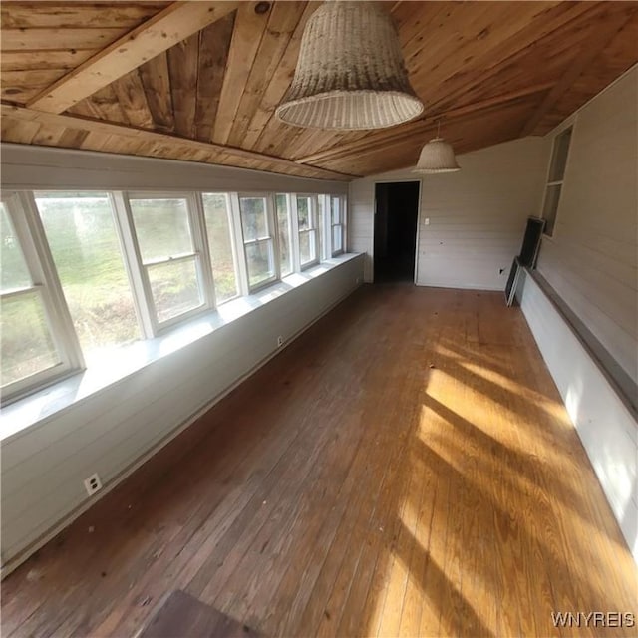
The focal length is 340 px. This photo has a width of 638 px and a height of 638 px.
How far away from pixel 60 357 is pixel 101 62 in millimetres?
1656

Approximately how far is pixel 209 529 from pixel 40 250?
1.86 metres

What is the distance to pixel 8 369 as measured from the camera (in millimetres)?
1865

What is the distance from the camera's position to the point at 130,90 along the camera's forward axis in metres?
1.62

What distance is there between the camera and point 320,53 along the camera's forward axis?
77cm

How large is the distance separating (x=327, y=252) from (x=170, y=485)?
15.3 ft

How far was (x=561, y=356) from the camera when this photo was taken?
320 cm

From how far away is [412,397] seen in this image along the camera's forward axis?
319 cm

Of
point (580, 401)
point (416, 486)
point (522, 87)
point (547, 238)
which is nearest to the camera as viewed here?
point (416, 486)

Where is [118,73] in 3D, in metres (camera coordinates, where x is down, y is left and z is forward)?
(-1.03, 0.84, 1.41)

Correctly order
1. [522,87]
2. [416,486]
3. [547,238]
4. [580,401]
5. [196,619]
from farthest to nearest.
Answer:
1. [547,238]
2. [522,87]
3. [580,401]
4. [416,486]
5. [196,619]

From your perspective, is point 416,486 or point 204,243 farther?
point 204,243

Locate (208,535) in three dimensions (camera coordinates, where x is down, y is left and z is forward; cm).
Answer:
(123, 63, 191)

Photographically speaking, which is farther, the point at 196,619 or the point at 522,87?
the point at 522,87

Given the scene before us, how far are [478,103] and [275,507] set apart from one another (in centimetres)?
389

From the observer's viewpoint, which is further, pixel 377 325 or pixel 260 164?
pixel 377 325

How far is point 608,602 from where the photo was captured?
155cm

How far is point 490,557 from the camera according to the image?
175cm

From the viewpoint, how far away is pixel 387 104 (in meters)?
0.98

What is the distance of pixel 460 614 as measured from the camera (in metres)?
1.52

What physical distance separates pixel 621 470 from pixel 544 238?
12.9ft

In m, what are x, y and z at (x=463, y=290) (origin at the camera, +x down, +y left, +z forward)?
(-0.56, -2.82, 6.60)

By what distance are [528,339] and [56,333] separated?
4.90m
